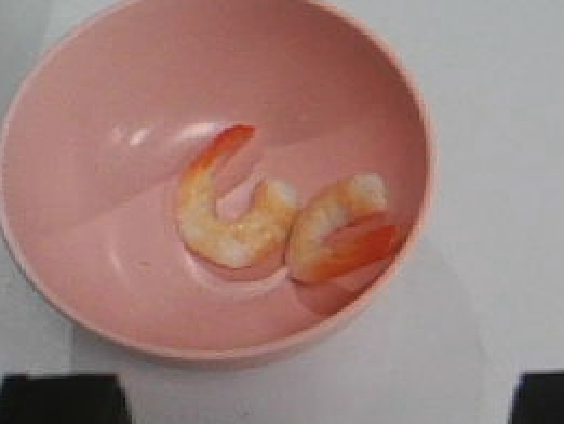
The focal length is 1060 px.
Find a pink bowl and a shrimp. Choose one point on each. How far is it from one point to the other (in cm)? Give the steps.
Pink bowl: at (184, 61), depth ≈ 37.3 cm
Shrimp: at (325, 249), depth ≈ 35.5 cm
Offset in the image plane ≈ 8.1 cm
Depth offset = 37.3 - 35.5 = 1.8 cm
Total distance = √(offset in the image plane² + depth offset²) = √(8.1² + 1.8²) = 8.3 cm
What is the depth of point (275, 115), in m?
0.383
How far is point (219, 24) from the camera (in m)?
0.368
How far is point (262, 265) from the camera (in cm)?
36.4
